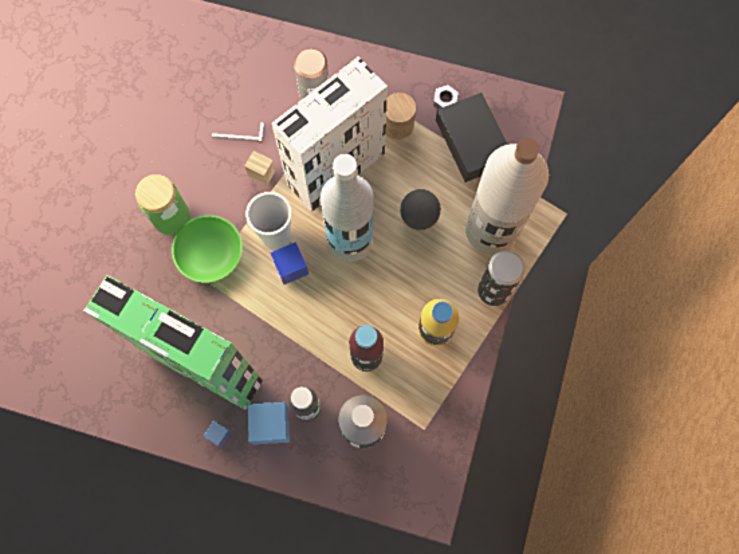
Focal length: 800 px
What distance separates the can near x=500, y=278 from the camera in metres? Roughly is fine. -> Estimated at 1.2 meters.
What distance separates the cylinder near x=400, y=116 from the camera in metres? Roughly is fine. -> Estimated at 1.3 meters.
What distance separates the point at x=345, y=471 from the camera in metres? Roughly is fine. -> Estimated at 1.2 meters.
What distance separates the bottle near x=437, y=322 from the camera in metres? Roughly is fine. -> Estimated at 1.2 meters.
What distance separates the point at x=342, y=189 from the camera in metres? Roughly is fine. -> Estimated at 1.1 meters.
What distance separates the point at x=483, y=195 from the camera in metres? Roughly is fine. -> Estimated at 1.1 meters.
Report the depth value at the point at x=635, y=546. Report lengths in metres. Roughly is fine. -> 1.2 meters, roughly.
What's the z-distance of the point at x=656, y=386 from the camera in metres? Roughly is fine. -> 1.3 meters.
